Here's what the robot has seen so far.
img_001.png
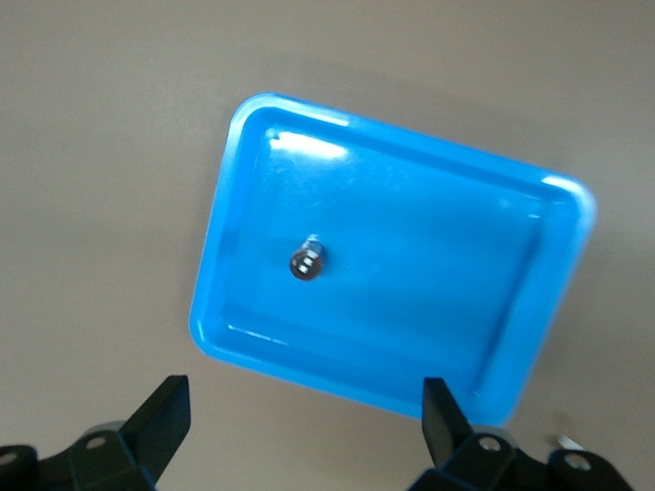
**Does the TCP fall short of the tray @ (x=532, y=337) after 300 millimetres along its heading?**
no

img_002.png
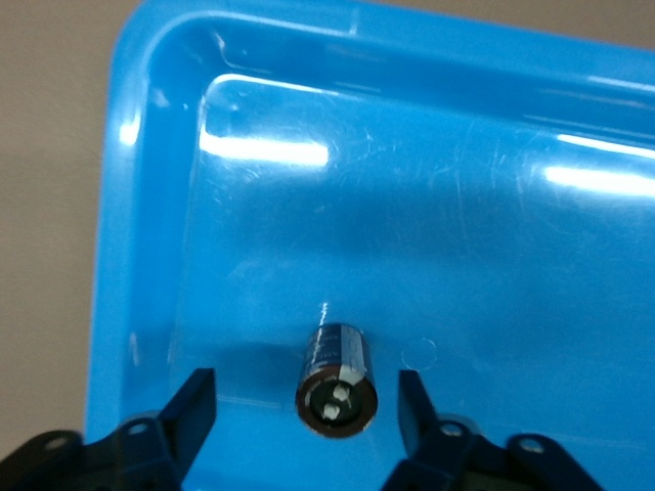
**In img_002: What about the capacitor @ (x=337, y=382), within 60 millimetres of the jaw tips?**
yes

